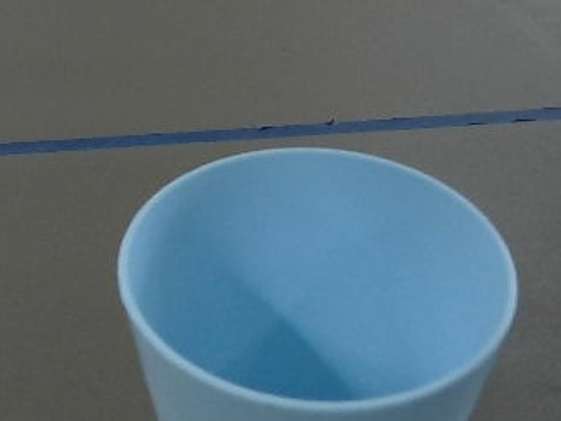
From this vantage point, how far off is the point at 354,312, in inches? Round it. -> 8 inches
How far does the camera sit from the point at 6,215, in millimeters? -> 306 millimeters
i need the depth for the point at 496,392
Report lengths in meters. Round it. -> 0.24 meters
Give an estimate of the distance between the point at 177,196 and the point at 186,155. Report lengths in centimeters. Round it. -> 17 centimeters
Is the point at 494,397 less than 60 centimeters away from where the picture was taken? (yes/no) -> yes
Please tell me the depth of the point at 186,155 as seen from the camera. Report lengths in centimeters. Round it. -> 34 centimeters
